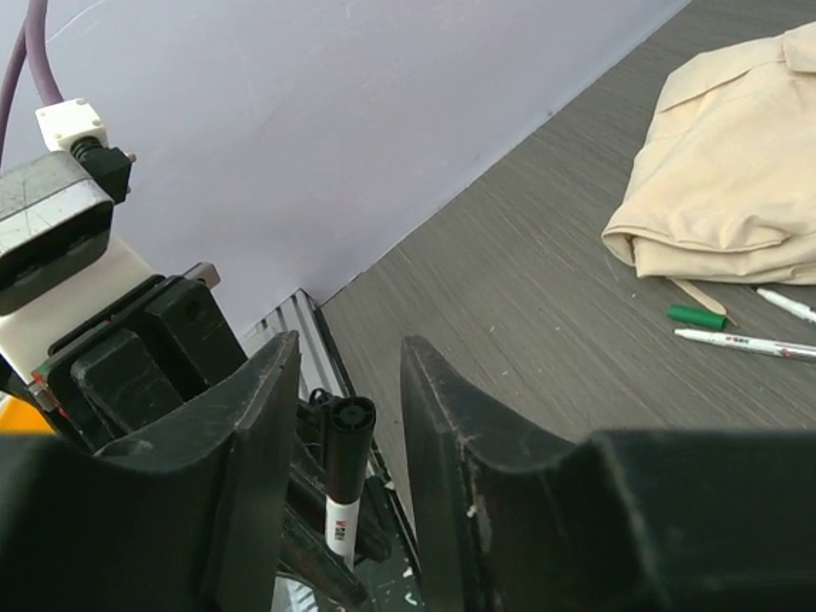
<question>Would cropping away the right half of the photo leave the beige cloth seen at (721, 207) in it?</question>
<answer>no</answer>
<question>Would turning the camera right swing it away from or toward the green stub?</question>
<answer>toward</answer>
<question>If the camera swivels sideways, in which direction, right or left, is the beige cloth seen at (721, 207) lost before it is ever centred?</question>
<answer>left</answer>
